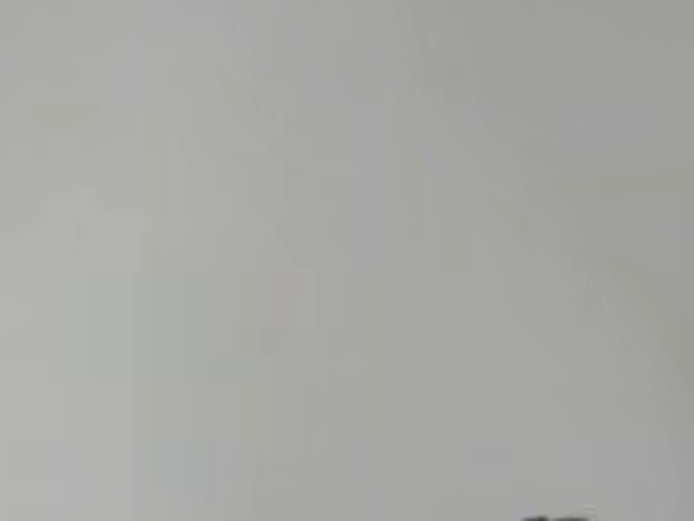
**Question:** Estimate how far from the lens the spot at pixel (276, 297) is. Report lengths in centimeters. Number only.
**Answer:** 45

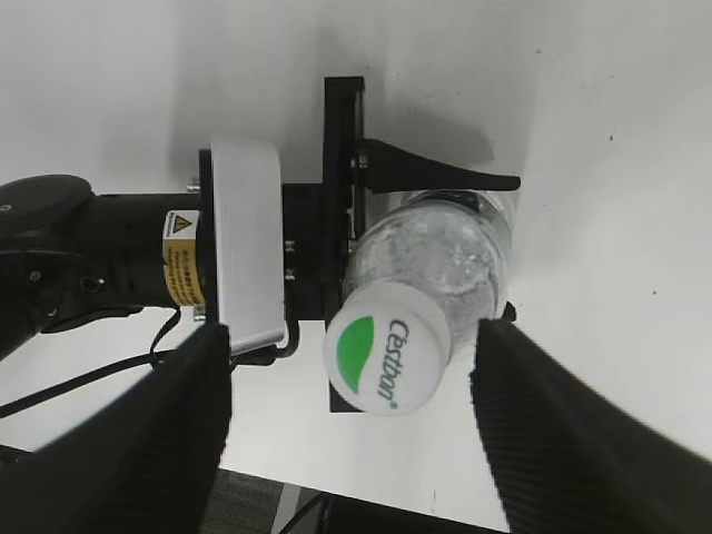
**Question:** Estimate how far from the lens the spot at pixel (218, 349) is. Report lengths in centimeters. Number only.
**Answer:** 11

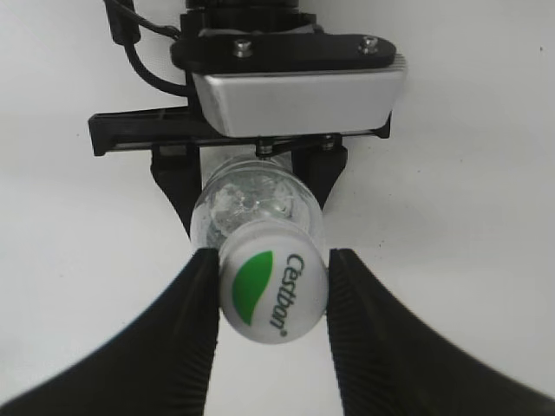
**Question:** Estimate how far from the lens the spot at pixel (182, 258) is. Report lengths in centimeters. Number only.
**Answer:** 29

